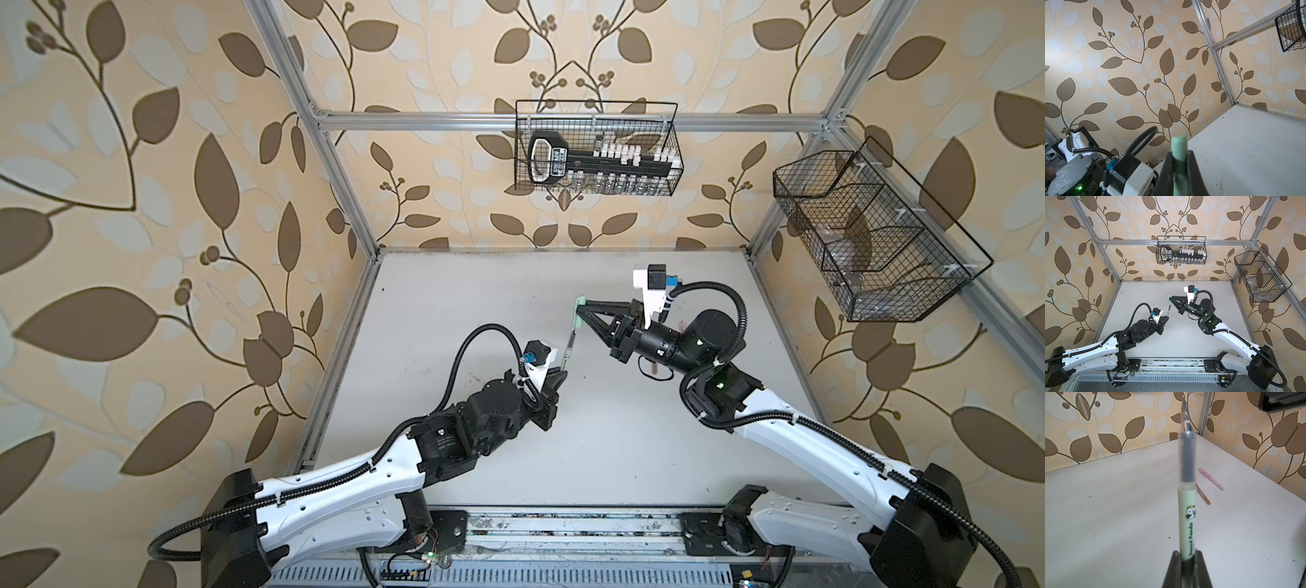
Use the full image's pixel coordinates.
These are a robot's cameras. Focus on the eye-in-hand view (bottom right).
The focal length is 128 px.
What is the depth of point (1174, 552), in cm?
8.8
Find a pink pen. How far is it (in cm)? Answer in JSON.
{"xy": [1211, 479], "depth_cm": 52.1}
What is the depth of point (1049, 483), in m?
0.409
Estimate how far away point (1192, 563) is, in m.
0.088
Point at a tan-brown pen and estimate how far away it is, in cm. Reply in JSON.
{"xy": [1203, 496], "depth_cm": 44.9}
